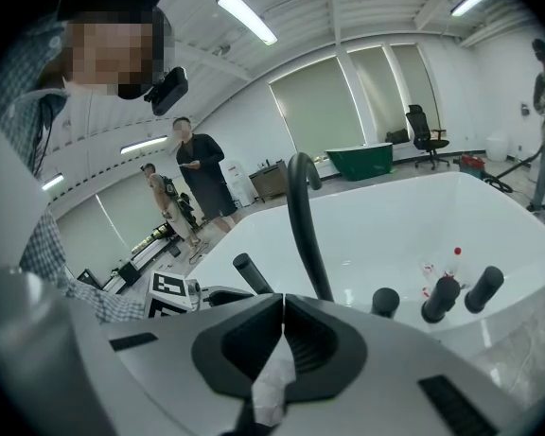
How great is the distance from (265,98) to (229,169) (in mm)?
2014

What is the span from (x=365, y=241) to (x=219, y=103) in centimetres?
409.9

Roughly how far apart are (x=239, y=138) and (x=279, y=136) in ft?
3.54

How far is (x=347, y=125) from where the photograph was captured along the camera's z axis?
2.58 meters

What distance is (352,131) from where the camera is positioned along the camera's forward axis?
2617mm

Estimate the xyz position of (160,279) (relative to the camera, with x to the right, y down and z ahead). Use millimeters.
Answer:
(-180, 96, 185)

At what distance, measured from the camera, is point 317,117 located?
2730 millimetres

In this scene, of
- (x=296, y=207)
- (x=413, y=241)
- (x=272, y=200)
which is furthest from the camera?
(x=272, y=200)

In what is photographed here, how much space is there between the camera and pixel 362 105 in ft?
7.18

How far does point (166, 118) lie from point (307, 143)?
11.447ft

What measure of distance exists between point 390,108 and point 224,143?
162.39 inches

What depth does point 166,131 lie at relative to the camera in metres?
3.12

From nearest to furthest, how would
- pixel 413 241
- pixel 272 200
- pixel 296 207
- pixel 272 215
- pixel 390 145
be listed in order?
pixel 296 207 → pixel 413 241 → pixel 272 215 → pixel 390 145 → pixel 272 200

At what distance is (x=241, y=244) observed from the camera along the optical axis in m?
0.86

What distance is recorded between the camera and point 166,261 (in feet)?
9.55

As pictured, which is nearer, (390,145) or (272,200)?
(390,145)

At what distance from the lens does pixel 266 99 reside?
280.2cm

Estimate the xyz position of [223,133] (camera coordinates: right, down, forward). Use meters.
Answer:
(-1.354, -2.306, 3.516)

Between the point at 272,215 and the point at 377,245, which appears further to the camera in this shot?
the point at 272,215

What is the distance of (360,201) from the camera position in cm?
68.7

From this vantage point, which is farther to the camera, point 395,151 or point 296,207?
point 395,151

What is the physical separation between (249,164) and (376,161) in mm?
3019

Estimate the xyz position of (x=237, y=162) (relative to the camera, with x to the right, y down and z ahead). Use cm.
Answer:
(-97.1, -155.7, 380.2)
